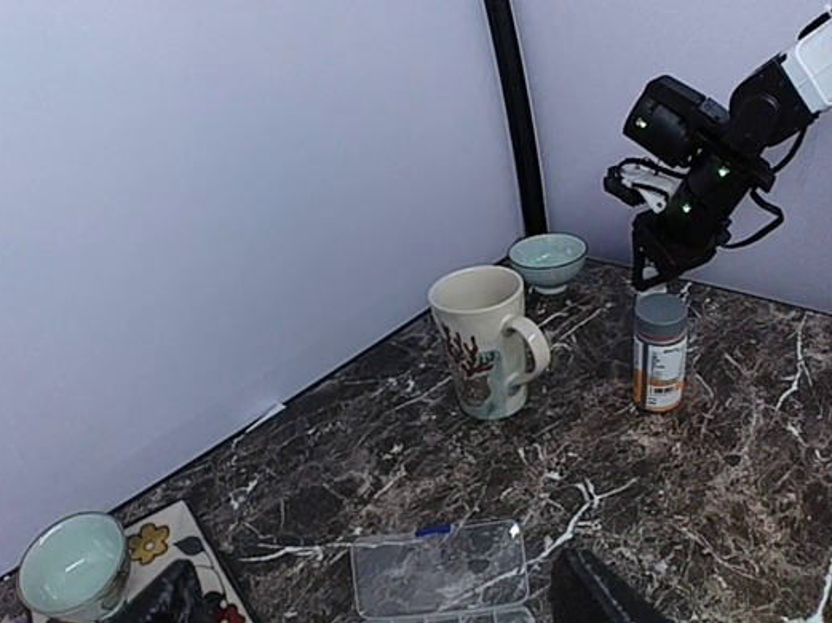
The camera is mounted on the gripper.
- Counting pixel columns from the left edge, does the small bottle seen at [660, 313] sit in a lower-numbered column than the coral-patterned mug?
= no
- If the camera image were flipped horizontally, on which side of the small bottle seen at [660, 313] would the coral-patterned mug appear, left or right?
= right
